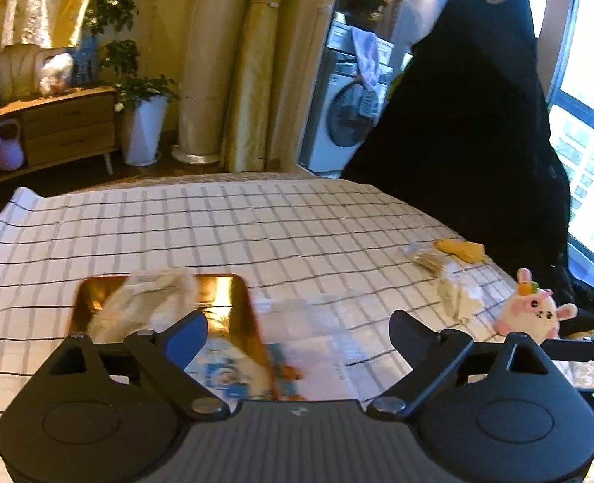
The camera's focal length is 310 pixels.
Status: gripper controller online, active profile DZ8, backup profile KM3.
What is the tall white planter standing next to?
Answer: The low cabinet with drawers
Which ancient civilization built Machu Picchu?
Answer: Machu Picchu was built by the Inca civilization in the 15th century.
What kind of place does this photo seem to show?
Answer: It looks like a room in a home, with a washing machine and large windows in the background.
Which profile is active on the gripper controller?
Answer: The active profile is DZ8.
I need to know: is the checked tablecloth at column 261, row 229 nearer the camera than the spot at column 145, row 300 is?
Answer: no
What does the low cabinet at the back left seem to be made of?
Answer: Wood
